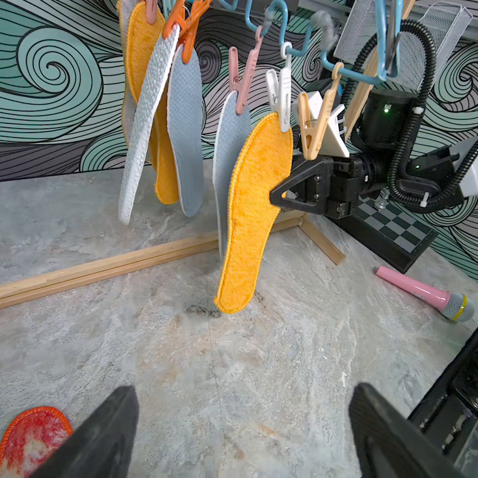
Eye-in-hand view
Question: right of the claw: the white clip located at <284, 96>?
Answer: yes

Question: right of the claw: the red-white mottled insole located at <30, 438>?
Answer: no

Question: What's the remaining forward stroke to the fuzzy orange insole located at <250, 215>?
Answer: Roughly 23.7 centimeters ahead of the tips.

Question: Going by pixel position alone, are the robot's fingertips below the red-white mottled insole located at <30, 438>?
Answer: No.

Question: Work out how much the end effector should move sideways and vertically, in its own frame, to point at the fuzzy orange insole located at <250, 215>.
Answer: It's 1.0 centimeters right and 2.8 centimeters down.

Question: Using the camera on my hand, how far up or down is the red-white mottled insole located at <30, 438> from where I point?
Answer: Looks like 20.1 centimeters down.

